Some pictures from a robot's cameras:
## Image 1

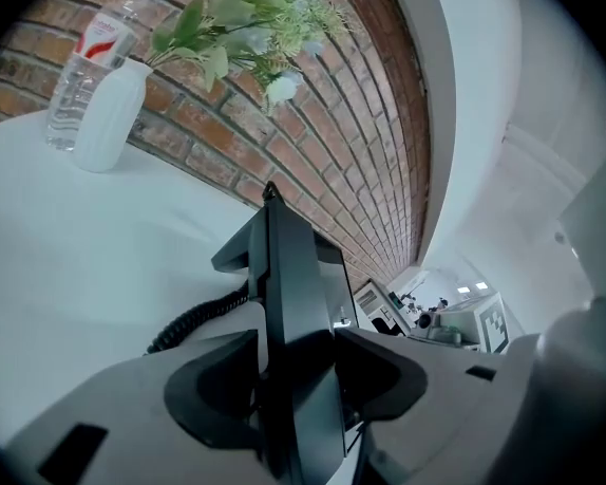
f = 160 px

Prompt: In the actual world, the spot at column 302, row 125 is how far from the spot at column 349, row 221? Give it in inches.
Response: 17 in

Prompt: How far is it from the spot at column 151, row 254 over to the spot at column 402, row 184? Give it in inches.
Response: 35 in

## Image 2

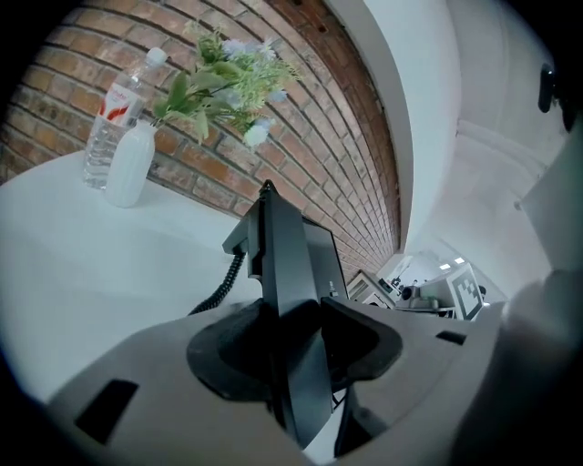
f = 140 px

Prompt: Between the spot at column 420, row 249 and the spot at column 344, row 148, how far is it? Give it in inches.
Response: 122 in

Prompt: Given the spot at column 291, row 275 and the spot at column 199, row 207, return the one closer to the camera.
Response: The spot at column 291, row 275

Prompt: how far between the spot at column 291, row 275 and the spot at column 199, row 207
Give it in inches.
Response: 13 in

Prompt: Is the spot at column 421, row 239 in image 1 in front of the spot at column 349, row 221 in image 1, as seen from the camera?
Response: No

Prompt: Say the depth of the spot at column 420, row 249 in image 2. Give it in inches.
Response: 88 in

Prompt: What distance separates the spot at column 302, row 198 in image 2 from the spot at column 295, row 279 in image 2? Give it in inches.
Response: 17 in

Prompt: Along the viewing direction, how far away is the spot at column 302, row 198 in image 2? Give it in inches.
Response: 20 in

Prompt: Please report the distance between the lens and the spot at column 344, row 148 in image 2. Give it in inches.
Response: 18 in

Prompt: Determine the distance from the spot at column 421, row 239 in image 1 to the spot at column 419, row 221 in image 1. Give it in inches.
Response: 19 in

